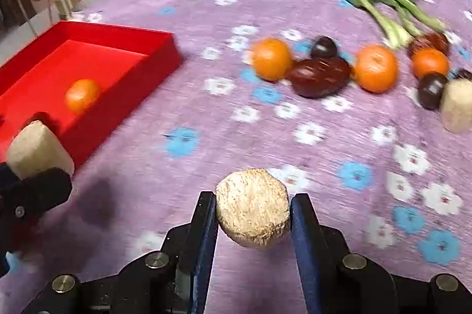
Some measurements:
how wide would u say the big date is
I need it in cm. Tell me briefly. The physical width of the big date comes out to 3.0 centimetres.
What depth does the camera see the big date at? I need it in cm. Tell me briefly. The distance from the camera to the big date is 22.5 centimetres.
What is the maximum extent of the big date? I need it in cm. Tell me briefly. In the real world, the longest dimension of the big date is about 4.8 centimetres.
